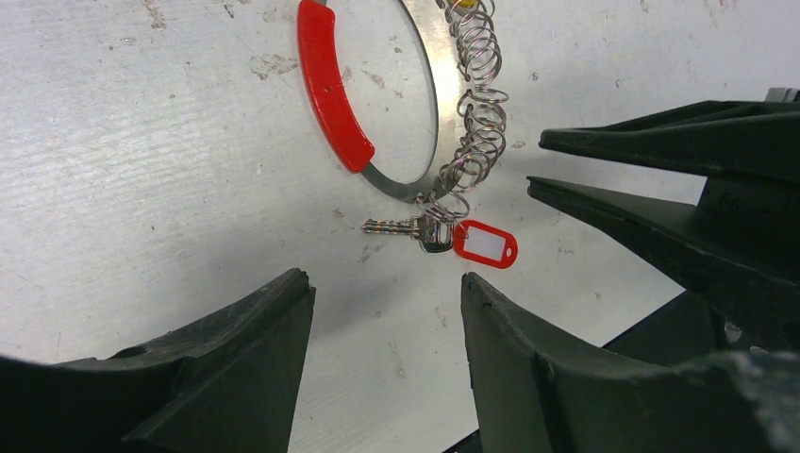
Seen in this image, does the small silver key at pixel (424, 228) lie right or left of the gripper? Right.
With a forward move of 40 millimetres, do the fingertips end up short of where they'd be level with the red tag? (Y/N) Y.
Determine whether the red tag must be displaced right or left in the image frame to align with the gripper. Left.
